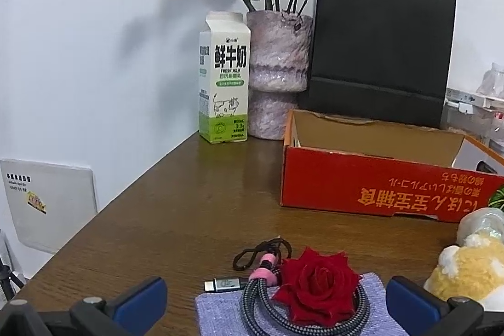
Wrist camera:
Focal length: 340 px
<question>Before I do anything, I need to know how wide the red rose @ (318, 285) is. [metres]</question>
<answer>Somewhere near 0.049 metres.</answer>
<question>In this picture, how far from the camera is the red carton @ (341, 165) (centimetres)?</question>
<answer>About 35.9 centimetres from the camera.</answer>
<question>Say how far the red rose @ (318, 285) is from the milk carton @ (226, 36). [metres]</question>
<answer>They're about 0.460 metres apart.</answer>
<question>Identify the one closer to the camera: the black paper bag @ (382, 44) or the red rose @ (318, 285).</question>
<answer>The red rose sits closer.</answer>
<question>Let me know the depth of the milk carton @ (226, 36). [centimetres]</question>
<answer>The camera is 52.4 centimetres from the milk carton @ (226, 36).</answer>
